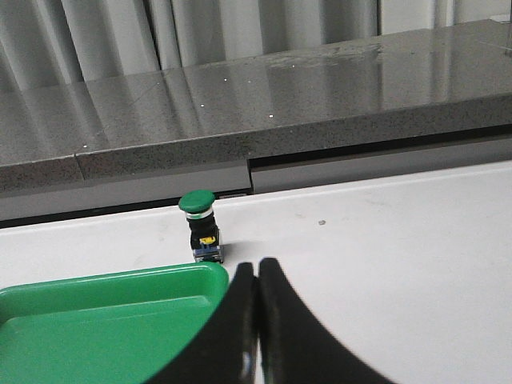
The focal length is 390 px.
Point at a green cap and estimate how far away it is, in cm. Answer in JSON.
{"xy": [196, 202], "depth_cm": 40.5}
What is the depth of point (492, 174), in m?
0.517
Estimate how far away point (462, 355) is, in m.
0.294
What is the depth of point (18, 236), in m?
0.560
